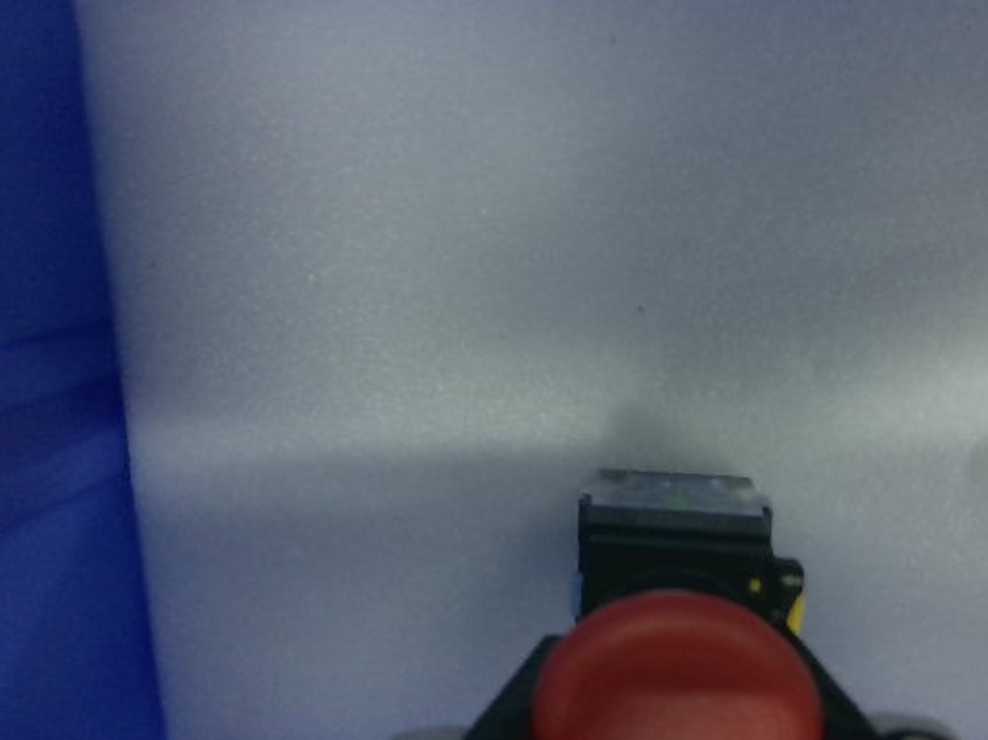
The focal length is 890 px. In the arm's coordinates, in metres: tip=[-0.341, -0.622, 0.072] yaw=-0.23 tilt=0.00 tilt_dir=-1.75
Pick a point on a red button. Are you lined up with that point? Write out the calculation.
Red button: pixel (680, 710)
Going straight down, the gripper lands at: (662, 675)
Error right in the image ≈ 0.000 m
Error up in the image ≈ 0.013 m, after correcting for the viewing angle (in raw pixels, the point is below the landing spot)
Image right, in the arm's axes = (cos(yaw), sin(yaw)) = (cos(-0.23), sin(-0.23)) = (0.974, -0.228)
Image up, in the arm's axes = (-sin(yaw), cos(yaw)) = (0.228, 0.974)
Move = error right * image right + error up * image up = 0.000 * (0.974, -0.228) + 0.013 * (0.228, 0.974) = (0.003, 0.013) m
Goal = tip + move = (-0.341, -0.622) + (0.003, 0.013) = (-0.338, -0.609) m
Distance to move = sqrt(0.003^2 + 0.013^2) = 0.013 m
Lined up (within 0.02 m)? 0.013 < 0.02, so yes
